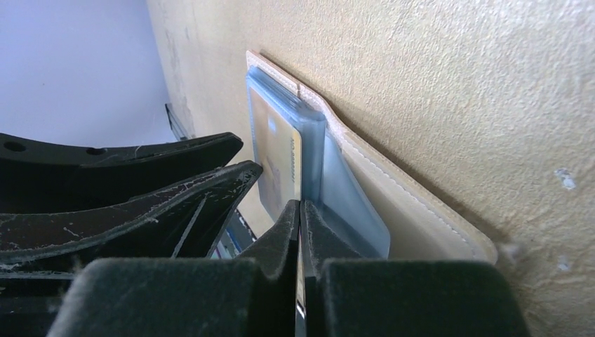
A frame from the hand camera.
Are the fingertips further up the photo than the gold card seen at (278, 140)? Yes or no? No
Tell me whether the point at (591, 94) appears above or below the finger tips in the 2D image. Above
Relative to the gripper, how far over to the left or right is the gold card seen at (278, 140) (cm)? 1.1 cm left
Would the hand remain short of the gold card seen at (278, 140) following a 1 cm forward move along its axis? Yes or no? Yes
